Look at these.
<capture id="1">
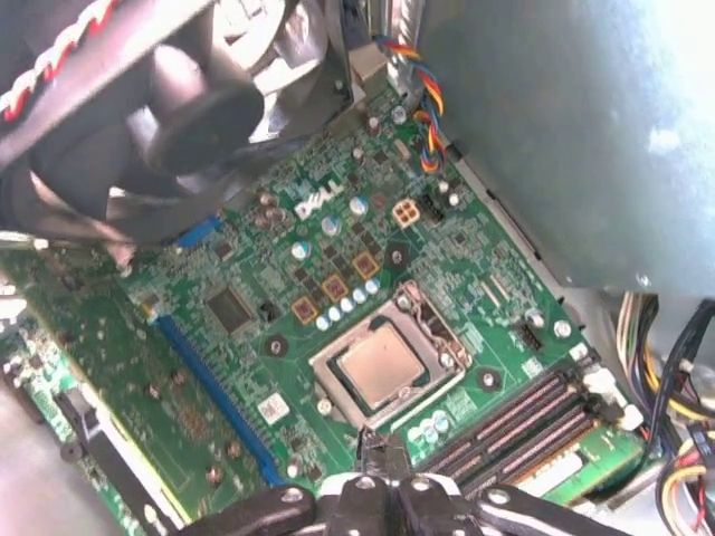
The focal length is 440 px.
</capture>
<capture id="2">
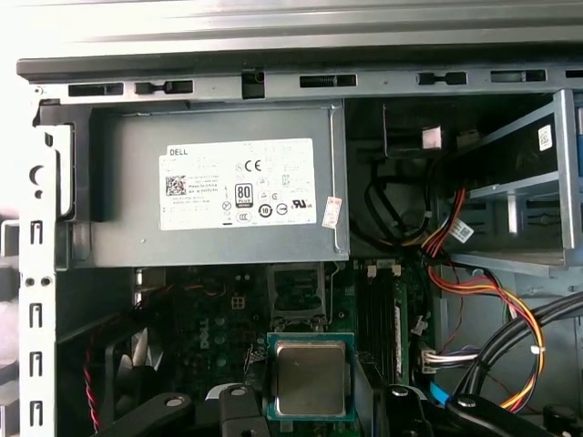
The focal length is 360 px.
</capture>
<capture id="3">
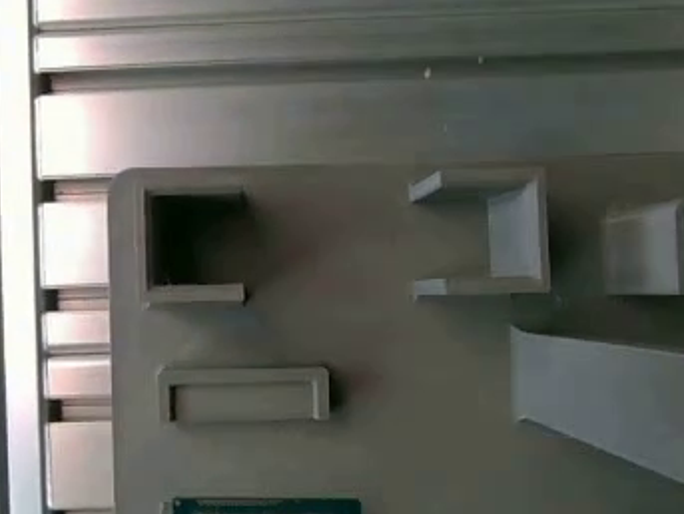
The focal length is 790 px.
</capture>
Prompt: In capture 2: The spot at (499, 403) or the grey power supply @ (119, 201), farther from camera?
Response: The spot at (499, 403)

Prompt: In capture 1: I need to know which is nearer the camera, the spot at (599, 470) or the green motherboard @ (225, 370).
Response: The spot at (599, 470)

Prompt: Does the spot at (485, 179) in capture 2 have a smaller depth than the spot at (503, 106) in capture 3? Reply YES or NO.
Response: YES

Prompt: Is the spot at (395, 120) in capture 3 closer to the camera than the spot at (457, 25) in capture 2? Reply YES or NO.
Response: NO

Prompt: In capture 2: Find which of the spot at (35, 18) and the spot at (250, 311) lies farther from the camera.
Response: The spot at (250, 311)

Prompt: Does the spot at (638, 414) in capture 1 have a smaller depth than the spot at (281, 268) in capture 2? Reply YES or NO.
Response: YES

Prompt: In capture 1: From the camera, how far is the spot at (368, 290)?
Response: About 211 millimeters

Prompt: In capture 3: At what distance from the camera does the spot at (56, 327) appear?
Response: About 273 millimeters

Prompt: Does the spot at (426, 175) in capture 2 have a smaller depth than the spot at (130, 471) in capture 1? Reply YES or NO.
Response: NO

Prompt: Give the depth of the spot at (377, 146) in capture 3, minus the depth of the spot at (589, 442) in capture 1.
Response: 93 millimeters

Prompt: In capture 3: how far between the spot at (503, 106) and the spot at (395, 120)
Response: About 40 millimeters

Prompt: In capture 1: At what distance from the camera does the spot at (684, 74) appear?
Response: About 84 millimeters

